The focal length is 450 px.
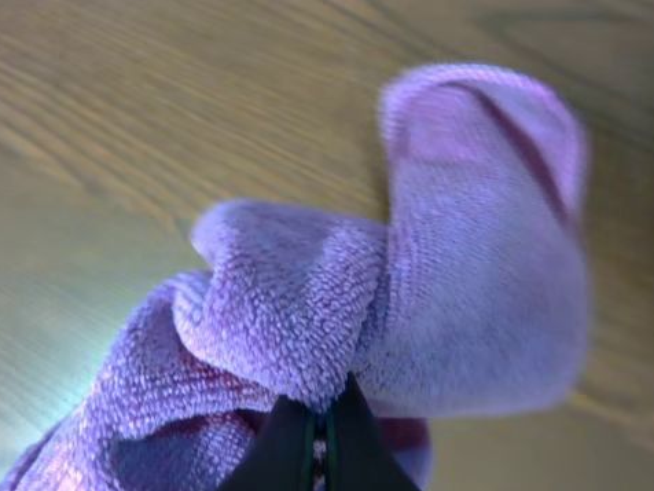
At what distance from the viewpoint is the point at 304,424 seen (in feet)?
0.230

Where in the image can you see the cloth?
[434, 274]

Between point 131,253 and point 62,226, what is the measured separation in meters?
0.063

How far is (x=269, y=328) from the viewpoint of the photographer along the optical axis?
0.082 meters

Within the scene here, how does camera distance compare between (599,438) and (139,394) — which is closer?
(139,394)

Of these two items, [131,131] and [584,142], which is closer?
[584,142]

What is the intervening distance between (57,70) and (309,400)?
1.323 ft

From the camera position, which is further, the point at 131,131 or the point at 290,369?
the point at 131,131

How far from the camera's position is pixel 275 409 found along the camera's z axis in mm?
75

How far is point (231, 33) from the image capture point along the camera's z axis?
35.8cm

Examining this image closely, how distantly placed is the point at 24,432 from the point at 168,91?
283 mm

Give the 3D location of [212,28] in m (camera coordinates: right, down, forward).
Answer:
(-0.094, -0.178, 0.360)

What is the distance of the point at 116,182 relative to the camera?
13.69 inches

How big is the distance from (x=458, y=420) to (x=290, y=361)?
264 millimetres

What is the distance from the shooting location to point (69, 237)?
345 millimetres

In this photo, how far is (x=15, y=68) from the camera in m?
0.369

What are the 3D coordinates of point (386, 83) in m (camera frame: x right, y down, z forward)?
(0.046, -0.125, 0.343)

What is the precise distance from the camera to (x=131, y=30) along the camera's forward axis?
0.365m
